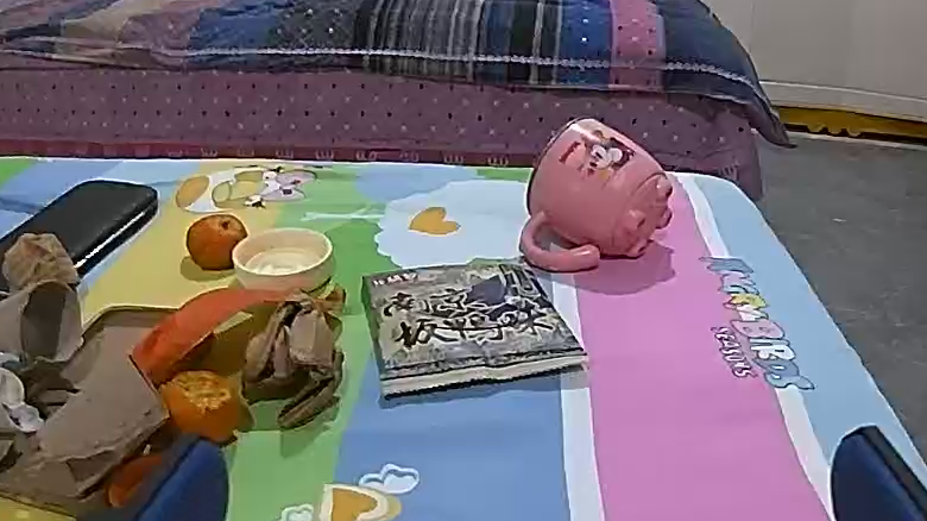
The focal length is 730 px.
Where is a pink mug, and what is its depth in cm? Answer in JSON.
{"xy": [598, 192], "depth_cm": 44.5}
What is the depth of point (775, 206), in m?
1.895
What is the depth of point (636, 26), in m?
1.204
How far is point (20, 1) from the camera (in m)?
1.587
